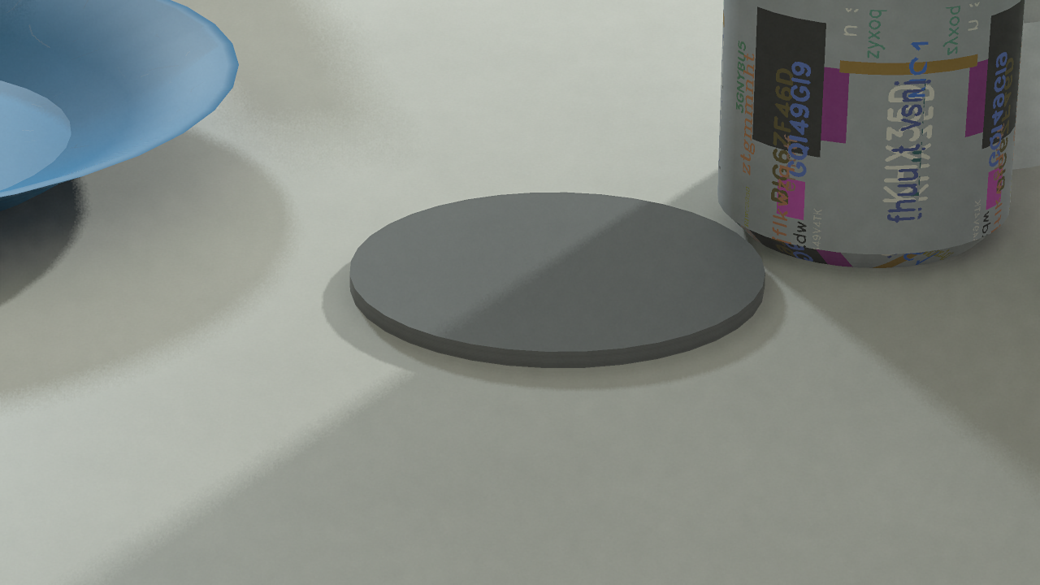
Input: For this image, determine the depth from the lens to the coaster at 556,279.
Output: About 670 mm
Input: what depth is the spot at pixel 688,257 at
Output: About 683 mm
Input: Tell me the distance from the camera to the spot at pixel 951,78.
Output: About 666 mm
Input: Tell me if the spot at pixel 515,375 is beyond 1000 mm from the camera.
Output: No
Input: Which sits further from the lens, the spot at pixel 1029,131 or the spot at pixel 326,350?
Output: The spot at pixel 1029,131
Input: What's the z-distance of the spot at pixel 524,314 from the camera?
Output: About 652 mm
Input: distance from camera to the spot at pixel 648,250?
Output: About 687 mm
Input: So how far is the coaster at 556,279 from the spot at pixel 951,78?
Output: About 103 mm
